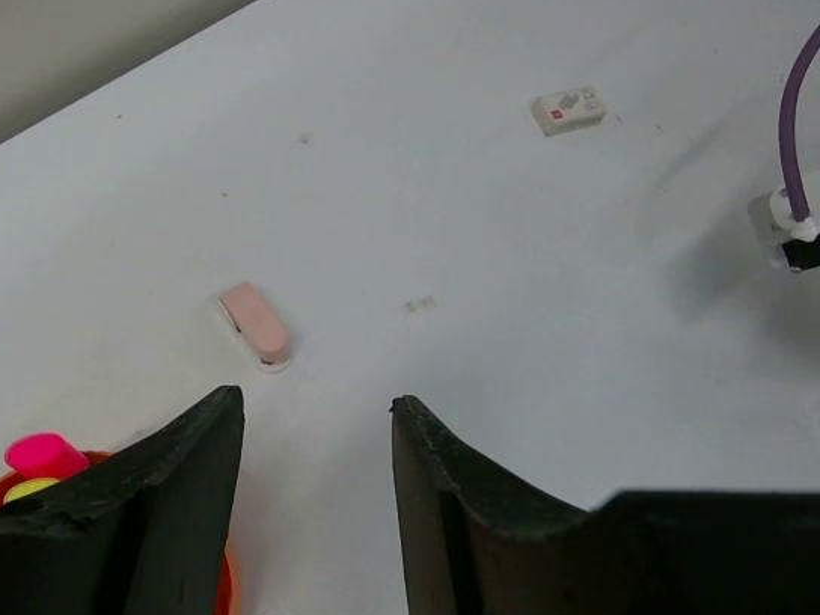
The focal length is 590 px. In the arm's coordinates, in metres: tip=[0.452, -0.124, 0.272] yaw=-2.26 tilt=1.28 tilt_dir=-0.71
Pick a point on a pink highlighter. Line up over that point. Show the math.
Pink highlighter: at (38, 455)
Spot straight below the gripper: (304, 515)
Error right in the image: about -0.116 m
Error up in the image: about 0.008 m
Image right, in the arm's axes = (cos(yaw), sin(yaw)) = (cos(-2.26), sin(-2.26)) = (-0.636, -0.772)
Image up, in the arm's axes = (-sin(yaw), cos(yaw)) = (0.772, -0.636)
Move = error right * image right + error up * image up = -0.116 * (-0.636, -0.772) + 0.008 * (0.772, -0.636) = (0.080, 0.084) m
New position = tip + move = (0.452, -0.124) + (0.080, 0.084) = (0.532, -0.040) m
Distance to move = sqrt(0.080^2 + 0.084^2) = 0.116 m
Already lined up (within 0.02 m)? 0.116 >= 0.02, so no
